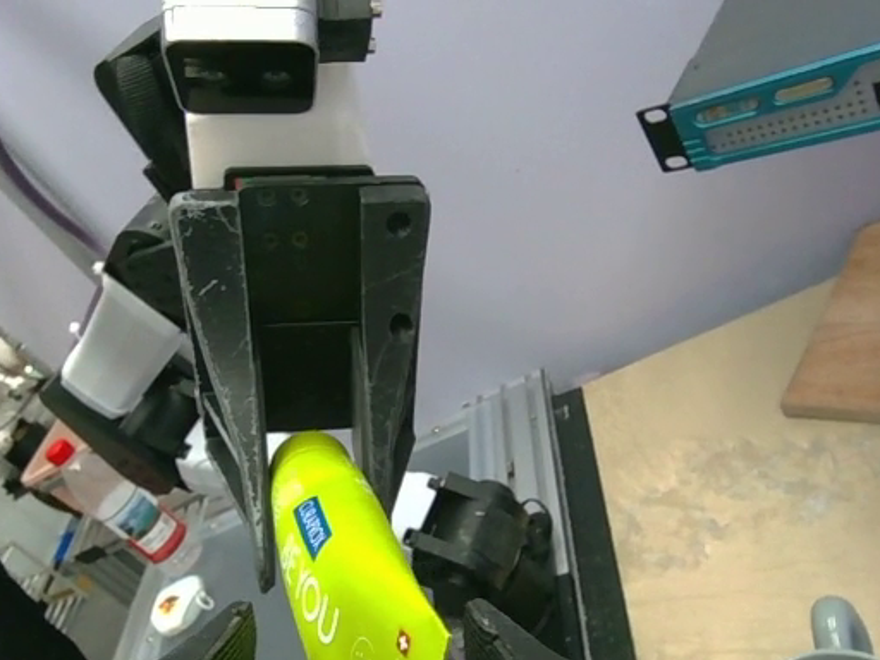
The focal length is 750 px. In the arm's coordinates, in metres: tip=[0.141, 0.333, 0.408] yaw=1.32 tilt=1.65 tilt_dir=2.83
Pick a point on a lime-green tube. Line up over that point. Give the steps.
Lime-green tube: at (372, 631)
Where the gripper would land: (360, 602)
Gap right in the image ≈ 0.003 m
Gap up in the image ≈ -0.008 m
Image right, in the arm's axes = (cos(yaw), sin(yaw)) = (cos(1.32), sin(1.32)) = (0.248, 0.969)
Image up, in the arm's axes = (-sin(yaw), cos(yaw)) = (-0.969, 0.248)
Move = gap right * image right + gap up * image up = 0.003 * (0.248, 0.969) + (-0.008) * (-0.969, 0.248) = (0.008, 0.001) m
New position = tip + move = (0.141, 0.333) + (0.008, 0.001) = (0.149, 0.334) m
Distance to move = sqrt(0.008^2 + 0.001^2) = 0.008 m
Lined up before moving (within 0.02 m)? 0.008 < 0.02, so yes
